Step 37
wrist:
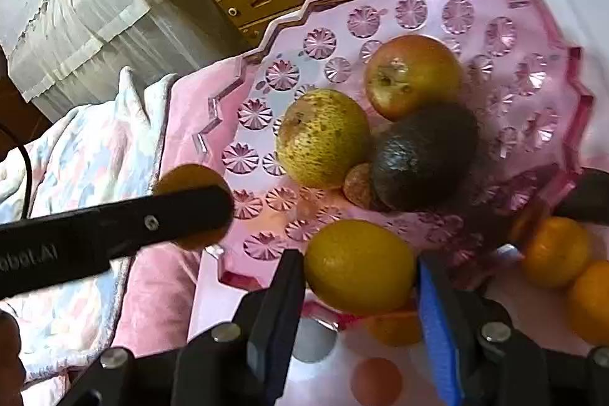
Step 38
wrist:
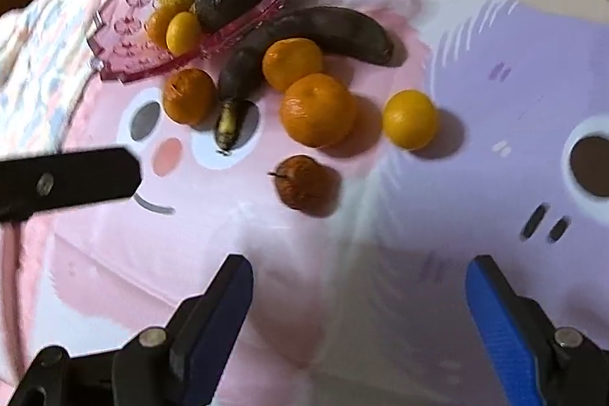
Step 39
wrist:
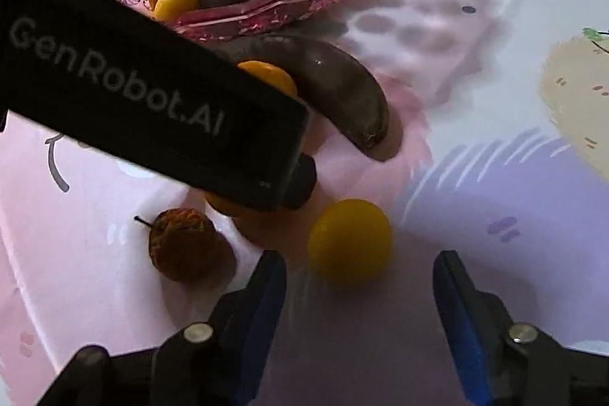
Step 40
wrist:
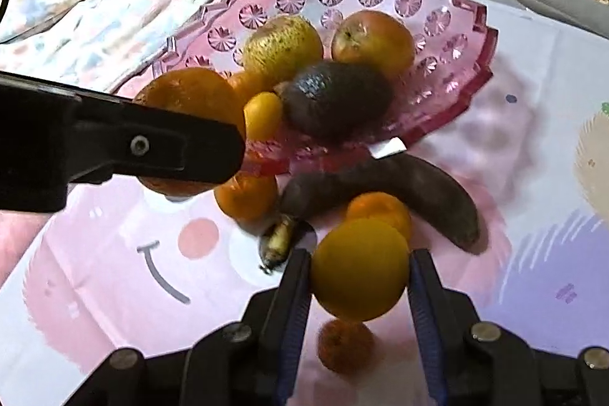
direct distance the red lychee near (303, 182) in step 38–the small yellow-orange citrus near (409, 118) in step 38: 6.9 cm
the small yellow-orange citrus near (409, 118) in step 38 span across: 3.4 cm
